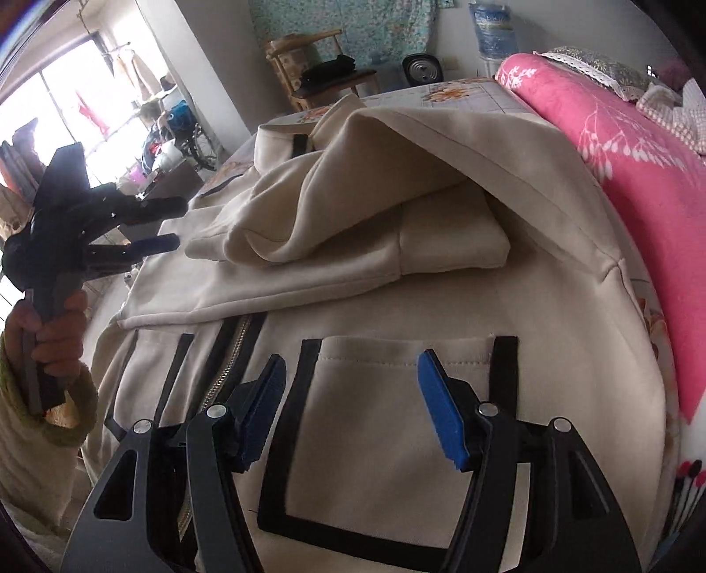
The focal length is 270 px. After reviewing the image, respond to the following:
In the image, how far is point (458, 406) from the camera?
0.076m

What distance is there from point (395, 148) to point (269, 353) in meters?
0.149

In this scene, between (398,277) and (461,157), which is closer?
(461,157)

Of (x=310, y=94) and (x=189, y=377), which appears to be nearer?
(x=189, y=377)

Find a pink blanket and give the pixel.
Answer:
(639,146)

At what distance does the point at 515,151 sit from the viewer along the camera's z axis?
10.3 centimetres

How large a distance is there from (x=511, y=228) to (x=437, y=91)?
0.412m

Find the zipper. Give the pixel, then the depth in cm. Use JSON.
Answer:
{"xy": [225, 371], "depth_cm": 17.0}

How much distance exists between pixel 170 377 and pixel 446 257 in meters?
0.228

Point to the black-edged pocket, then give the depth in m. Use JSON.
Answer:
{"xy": [376, 441], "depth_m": 0.117}

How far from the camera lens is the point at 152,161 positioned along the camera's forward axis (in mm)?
1438

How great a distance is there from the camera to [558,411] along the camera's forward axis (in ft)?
0.291

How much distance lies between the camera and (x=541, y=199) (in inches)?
4.09

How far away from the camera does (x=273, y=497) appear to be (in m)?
0.108

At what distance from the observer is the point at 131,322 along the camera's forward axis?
0.792 ft

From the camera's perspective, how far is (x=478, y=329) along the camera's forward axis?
0.428 feet

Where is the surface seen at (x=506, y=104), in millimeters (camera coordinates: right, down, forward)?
(228, -272, 274)

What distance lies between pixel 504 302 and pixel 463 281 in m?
0.028

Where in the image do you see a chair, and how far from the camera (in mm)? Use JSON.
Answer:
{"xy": [293, 61], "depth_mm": 1247}

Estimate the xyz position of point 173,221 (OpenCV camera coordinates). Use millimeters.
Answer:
(-263, -104, 333)

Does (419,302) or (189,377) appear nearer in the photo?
(419,302)
